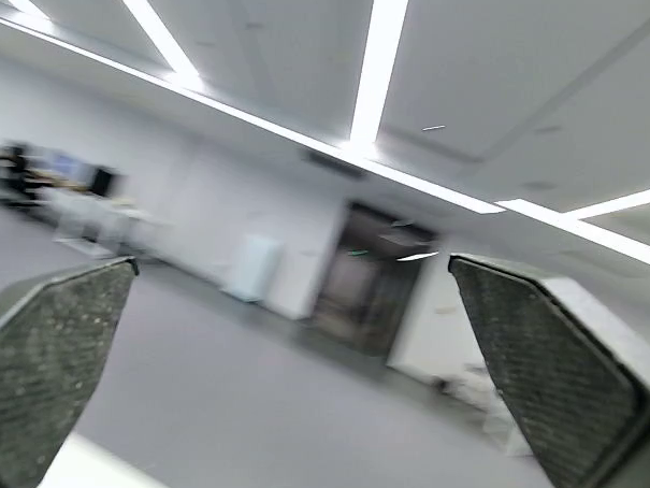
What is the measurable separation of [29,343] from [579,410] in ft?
0.300

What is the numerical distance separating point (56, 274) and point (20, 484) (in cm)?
3.7

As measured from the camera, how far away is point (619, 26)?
1.388m

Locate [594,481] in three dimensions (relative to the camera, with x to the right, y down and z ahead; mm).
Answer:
(42, 37, 51)

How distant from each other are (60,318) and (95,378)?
2.3cm

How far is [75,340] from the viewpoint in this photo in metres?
0.065

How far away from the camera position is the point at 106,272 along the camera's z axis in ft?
0.253

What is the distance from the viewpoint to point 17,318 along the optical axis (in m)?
0.050

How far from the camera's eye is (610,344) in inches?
1.99

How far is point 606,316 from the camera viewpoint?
0.185 ft

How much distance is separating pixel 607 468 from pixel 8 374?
9.2cm

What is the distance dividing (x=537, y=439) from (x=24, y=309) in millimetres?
95

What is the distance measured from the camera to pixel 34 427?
0.171 ft

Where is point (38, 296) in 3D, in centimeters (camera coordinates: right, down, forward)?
(-5.1, 0.9, 5.5)

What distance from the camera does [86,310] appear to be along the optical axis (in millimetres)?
69

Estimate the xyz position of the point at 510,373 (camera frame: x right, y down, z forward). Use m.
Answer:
(0.040, 0.028, 0.071)

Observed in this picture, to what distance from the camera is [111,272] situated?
0.260ft

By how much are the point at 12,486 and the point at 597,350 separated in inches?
3.75
